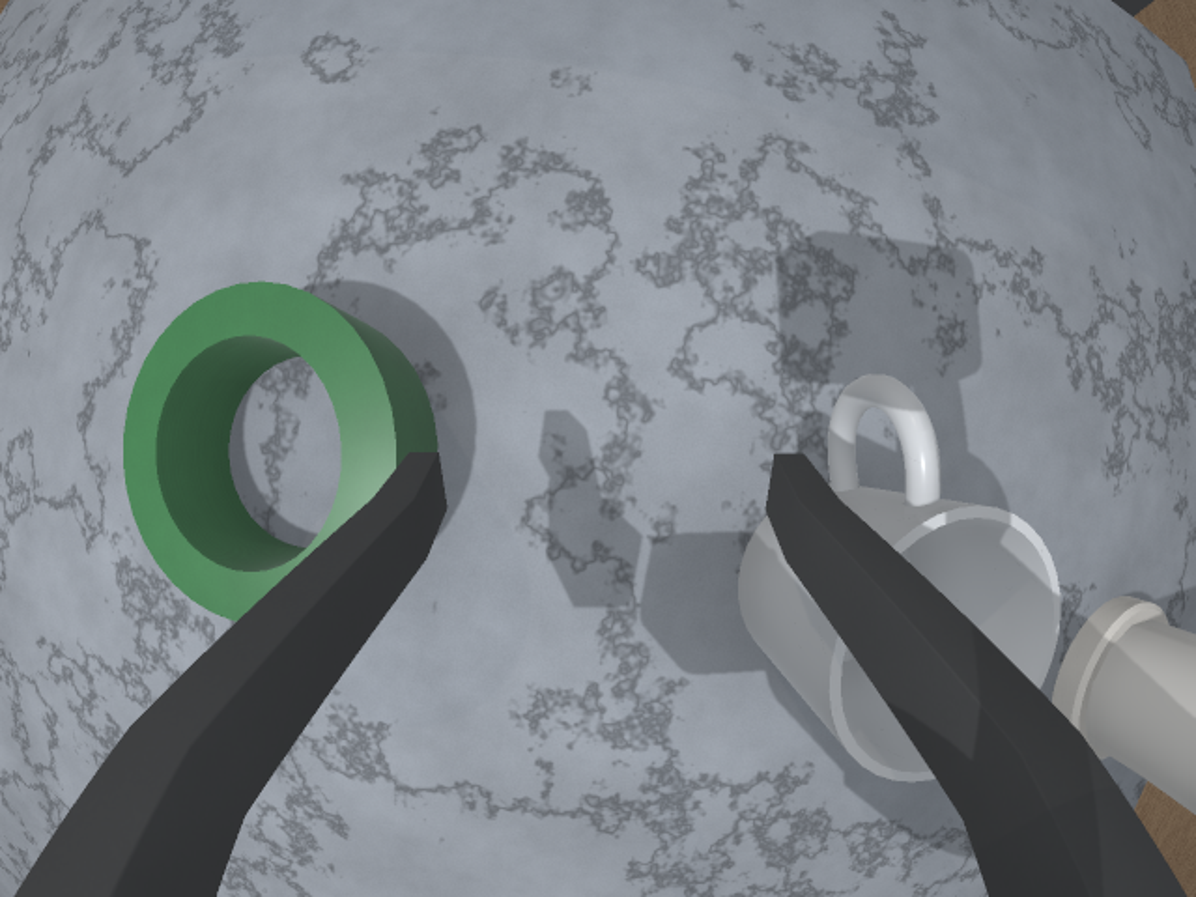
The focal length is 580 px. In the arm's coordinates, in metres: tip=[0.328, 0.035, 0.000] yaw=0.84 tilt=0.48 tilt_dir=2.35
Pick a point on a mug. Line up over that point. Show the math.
Mug: at (953, 557)
Spot straight below the gripper: (600, 468)
Offset right in the image ≈ 0.122 m
Offset up in the image ≈ -0.030 m
Image right, in the arm's axes = (cos(yaw), sin(yaw)) = (cos(0.84), sin(0.84)) = (0.667, 0.745)
Image up, in the arm's axes = (-sin(yaw), cos(yaw)) = (-0.745, 0.667)
Move = offset right × image right + offset up × image up = 0.122 × (0.667, 0.745) + (-0.030) × (-0.745, 0.667) = (0.104, 0.071) m
Goal = tip + move = (0.328, 0.035) + (0.104, 0.071) = (0.432, 0.106) m
Distance to move = √(0.104² + 0.071²) = 0.126 m
Lined up to begin with (within 0.02 m)? 0.126 ≥ 0.02, so no
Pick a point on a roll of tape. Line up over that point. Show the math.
Roll of tape: at (200, 421)
Spot straight below the gripper: (600, 468)
Offset right in the image ≈ -0.152 m
Offset up in the image ≈ 0.018 m
Image right, in the arm's axes = (cos(yaw), sin(yaw)) = (cos(0.84), sin(0.84)) = (0.667, 0.745)
Image up, in the arm's axes = (-sin(yaw), cos(yaw)) = (-0.745, 0.667)
Move = offset right × image right + offset up × image up = -0.152 × (0.667, 0.745) + 0.018 × (-0.745, 0.667) = (-0.115, -0.101) m
Goal = tip + move = (0.328, 0.035) + (-0.115, -0.101) = (0.213, -0.066) m
Distance to move = √((-0.115)² + (-0.101)²) = 0.153 m
Lined up to begin with (within 0.02 m)? 0.153 ≥ 0.02, so no
